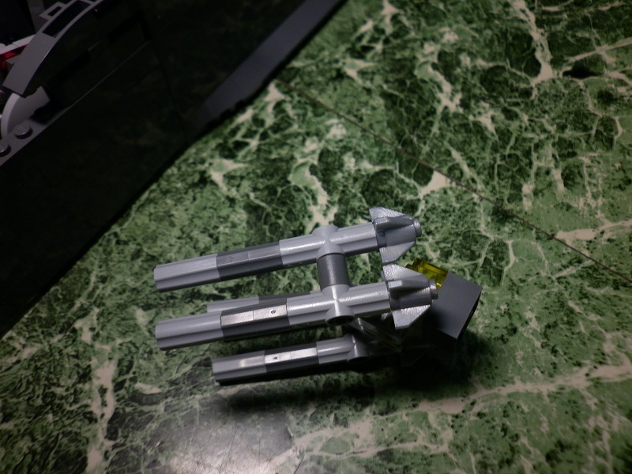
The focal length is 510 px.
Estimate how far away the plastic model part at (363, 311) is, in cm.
14.0
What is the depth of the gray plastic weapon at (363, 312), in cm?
14.0
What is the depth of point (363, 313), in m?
0.12
